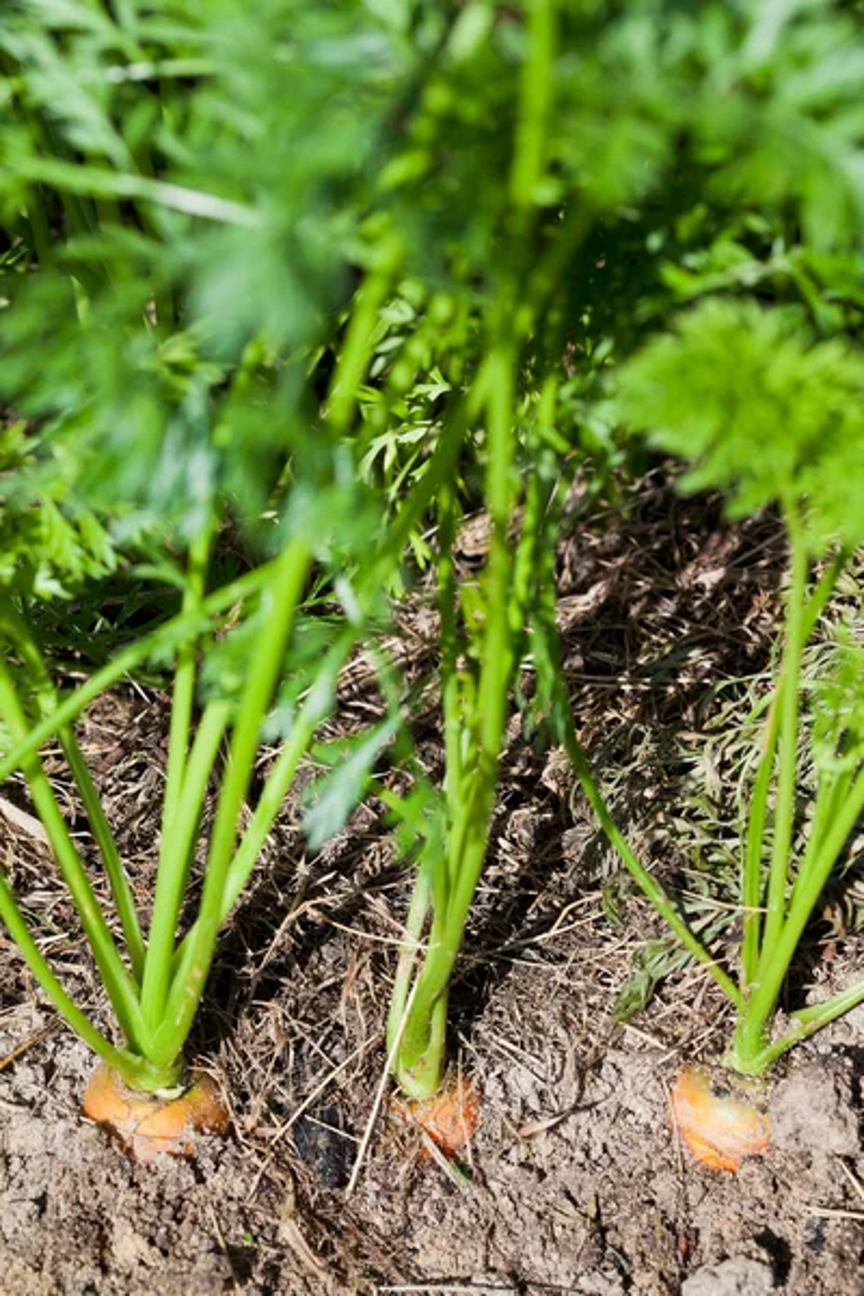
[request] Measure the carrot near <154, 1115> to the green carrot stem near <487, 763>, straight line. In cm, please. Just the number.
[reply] 14.3
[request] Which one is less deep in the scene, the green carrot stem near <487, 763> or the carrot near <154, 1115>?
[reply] green carrot stem
